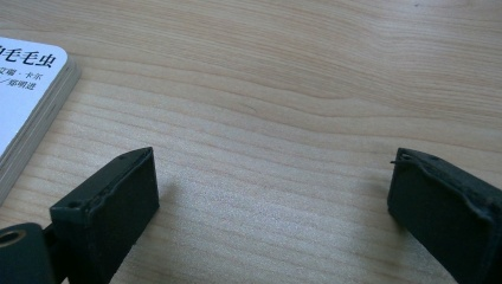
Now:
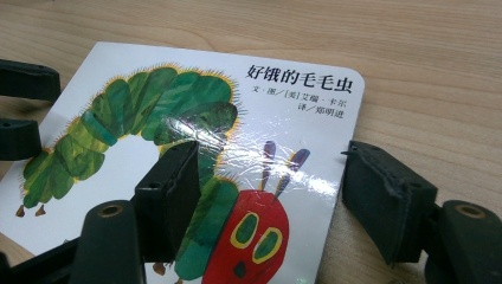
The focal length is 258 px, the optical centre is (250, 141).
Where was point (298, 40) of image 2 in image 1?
[39, 23]
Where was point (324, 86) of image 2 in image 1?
[26, 61]
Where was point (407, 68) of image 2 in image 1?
[127, 49]
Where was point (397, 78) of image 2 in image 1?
[115, 58]
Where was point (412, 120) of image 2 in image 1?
[116, 92]
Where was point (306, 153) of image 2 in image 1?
out of view
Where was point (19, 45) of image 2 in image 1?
out of view
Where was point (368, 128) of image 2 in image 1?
[76, 101]
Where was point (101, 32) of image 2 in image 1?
out of view
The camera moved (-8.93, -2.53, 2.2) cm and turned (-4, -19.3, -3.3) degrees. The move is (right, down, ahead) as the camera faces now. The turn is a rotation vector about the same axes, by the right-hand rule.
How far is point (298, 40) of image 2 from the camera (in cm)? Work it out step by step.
Same point in image 1: (39, 23)
Lens distortion: small
With the camera's turn undone = (39, 23) rotated by (4, 19.3, 3.3) degrees = (158, 16)
Shift in x = 158 - 298 = -140 px
Pixels from centre = 158 - 250 = -92 px
Depth = (focal length * move right - pixels from centre * move ahead) / shift = (258 * (-8.93) - (-92) * 2.2) / (-140) = (-2303.94 - (-202.4)) / (-140) = -2101.54 / (-140) = 15.0 cm
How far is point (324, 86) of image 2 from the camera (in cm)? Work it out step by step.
Same point in image 1: (26, 61)
Lens distortion: small
With the camera's turn undone = (26, 61) rotated by (4, 19.3, 3.3) degrees = (149, 49)
Shift in x = 149 - 324 = -175 px
Pixels from centre = 149 - 250 = -101 px
Depth = (focal length * move right - pixels from centre * move ahead) / shift = (258 * (-8.93) - (-101) * 2.2) / (-175) = (-2303.94 - (-222.2)) / (-175) = -2081.74 / (-175) = 11.9 cm
